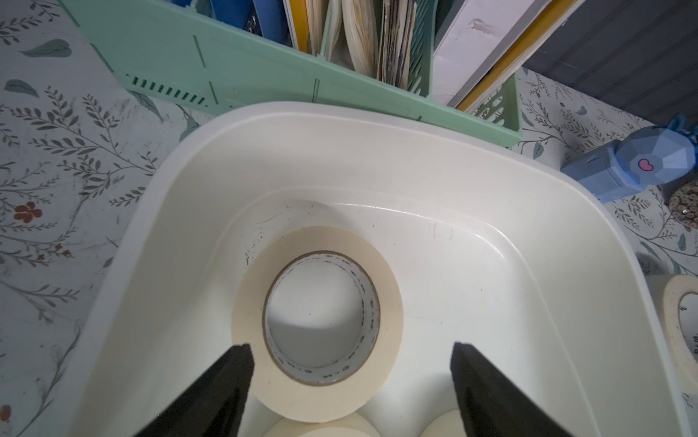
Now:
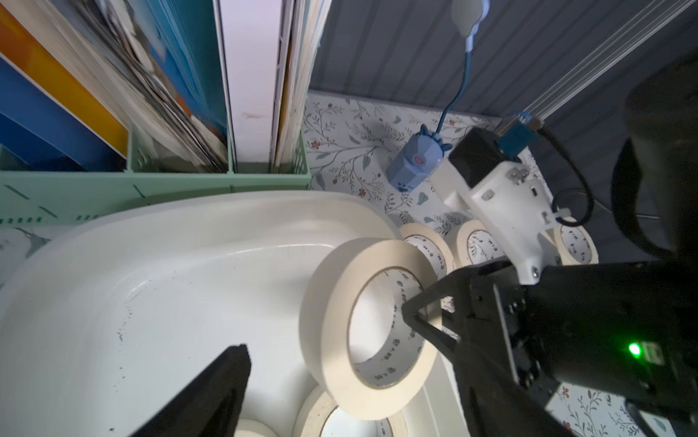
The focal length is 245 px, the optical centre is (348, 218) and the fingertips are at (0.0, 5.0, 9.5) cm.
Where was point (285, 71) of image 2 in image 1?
out of view
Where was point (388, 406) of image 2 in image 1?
out of view
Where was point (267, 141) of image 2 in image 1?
[466, 76]
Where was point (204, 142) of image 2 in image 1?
[405, 49]
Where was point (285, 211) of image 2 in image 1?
[475, 170]
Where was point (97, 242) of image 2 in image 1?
[274, 130]
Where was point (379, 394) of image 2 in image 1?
out of view
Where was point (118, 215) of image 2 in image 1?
[306, 105]
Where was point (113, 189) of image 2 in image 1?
[291, 79]
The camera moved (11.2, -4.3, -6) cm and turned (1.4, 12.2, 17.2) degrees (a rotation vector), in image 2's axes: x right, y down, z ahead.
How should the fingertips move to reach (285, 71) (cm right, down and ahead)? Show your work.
In image 1: out of view, so can't triangulate
Estimated depth ~ 21.4 cm
Right of the camera ~ -5.5 cm
Down from the camera ~ -12.0 cm
From the fingertips = (right, down, depth) - fingertips = (-5.5, -12.0, 21.4) - (0.0, 5.0, 9.5) = (-5.5, -17.0, 11.9) cm
Is that point where the fingertips would close? no
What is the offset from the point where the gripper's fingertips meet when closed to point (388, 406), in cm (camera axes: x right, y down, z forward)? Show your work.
In image 1: out of view, so can't triangulate
Estimated depth ~ 17.3 cm
Right of the camera ~ 2.8 cm
Down from the camera ~ 12.5 cm
From the fingertips = (right, down, depth) - fingertips = (2.8, 12.5, 17.3) - (0.0, 5.0, 9.5) = (2.8, 7.5, 7.8) cm
Is that point where the fingertips would close? no
